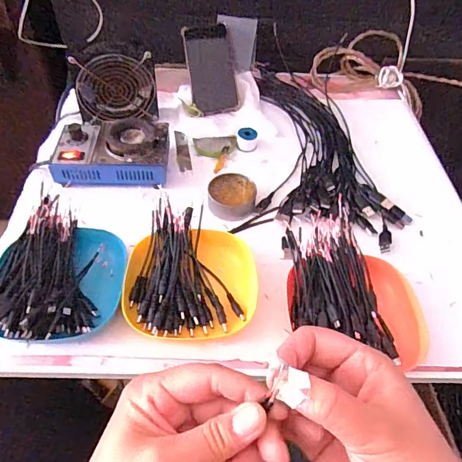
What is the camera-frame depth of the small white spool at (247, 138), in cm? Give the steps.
Edges: (247, 127), (247, 153)
Actual span across the view: about 3.9 cm
Apparent span = 153 - 127 = 26 px
Focal length: about 420 px
Distance = focal length * actual span / apparent span = 420 * 3.9 / 26 = 63.0 cm
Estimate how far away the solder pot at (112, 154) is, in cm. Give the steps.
Edges: (50, 157), (168, 158)
Actual span across the view: about 16.4 cm
Apparent span = sqrt((168 - 50)^2 + (158 - 157)^2) = 118 px
Distance = focal length * actual span / apparent span = 420 * 16.4 / 118 = 58.4 cm
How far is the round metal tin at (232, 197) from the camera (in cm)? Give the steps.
Edges: (207, 194), (256, 194)
Actual span across the view: about 6.5 cm
Apparent span = 256 - 207 = 49 px
Distance = focal length * actual span / apparent span = 420 * 6.5 / 49 = 55.7 cm
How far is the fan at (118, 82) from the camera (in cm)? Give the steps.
Edges: (74, 82), (155, 82)
Actual span across the view: about 12.3 cm
Apparent span = 155 - 74 = 81 px
Distance = focal length * actual span / apparent span = 420 * 12.3 / 81 = 63.8 cm
